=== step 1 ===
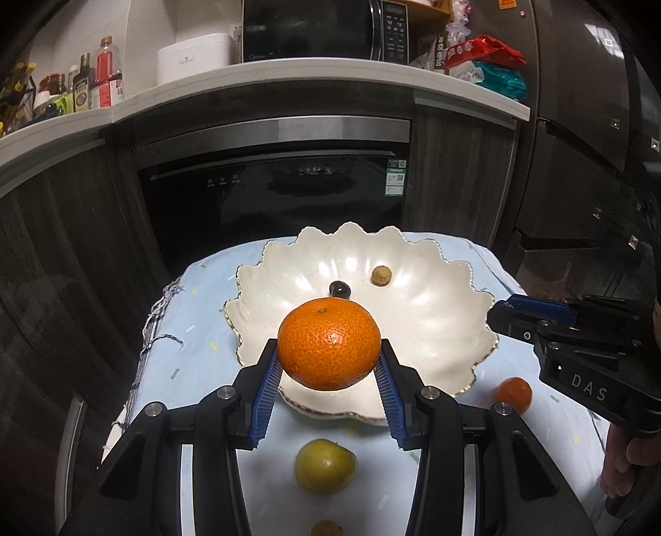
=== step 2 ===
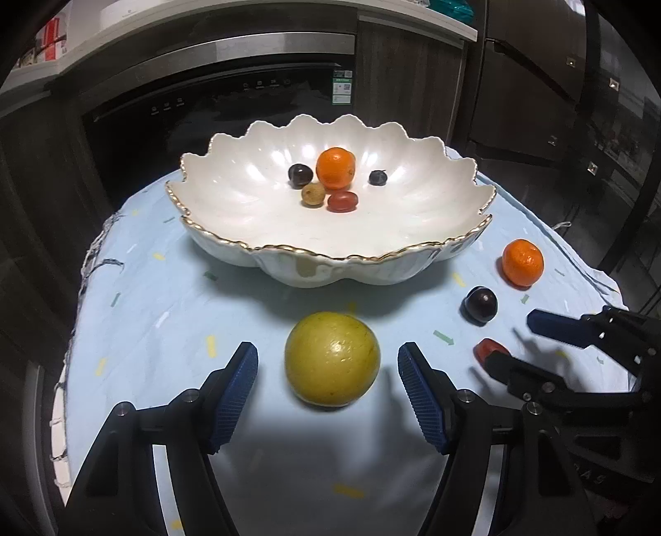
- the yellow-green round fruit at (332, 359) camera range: 4.0 inches.
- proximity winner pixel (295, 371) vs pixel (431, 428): Pixel (431, 428).
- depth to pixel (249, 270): 7.4 inches.
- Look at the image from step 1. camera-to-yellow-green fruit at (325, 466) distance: 5.5 inches.
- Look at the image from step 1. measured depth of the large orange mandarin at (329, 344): 3.6 inches.
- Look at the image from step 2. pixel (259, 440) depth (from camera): 4.3 inches.
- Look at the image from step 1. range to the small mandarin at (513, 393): 7.0 inches.
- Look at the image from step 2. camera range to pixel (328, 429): 4.5 inches.
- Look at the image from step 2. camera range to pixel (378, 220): 9.0 inches.
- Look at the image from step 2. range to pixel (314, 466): 4.0 inches.
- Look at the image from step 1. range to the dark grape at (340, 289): 12.3 inches.
